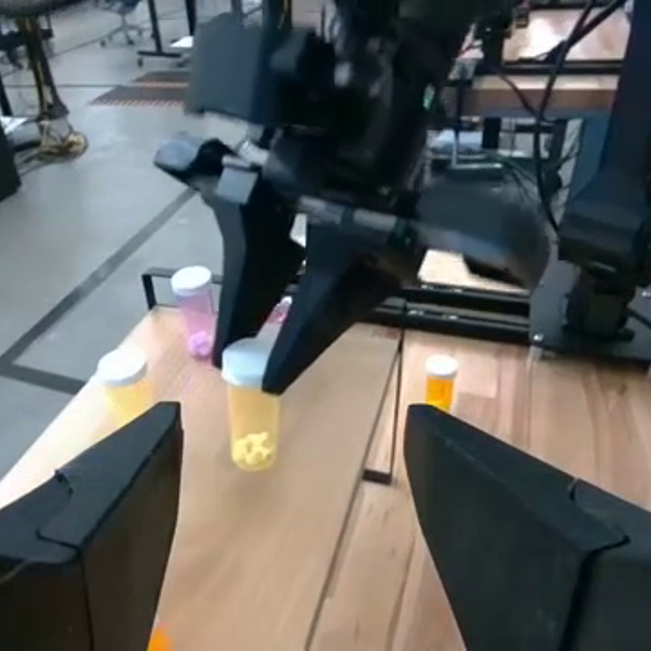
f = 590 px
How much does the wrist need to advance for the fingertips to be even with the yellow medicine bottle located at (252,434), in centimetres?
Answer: Roughly 13.2 cm.
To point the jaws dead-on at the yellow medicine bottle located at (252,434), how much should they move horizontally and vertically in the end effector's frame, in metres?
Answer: Left 0.010 m, down 0.077 m.
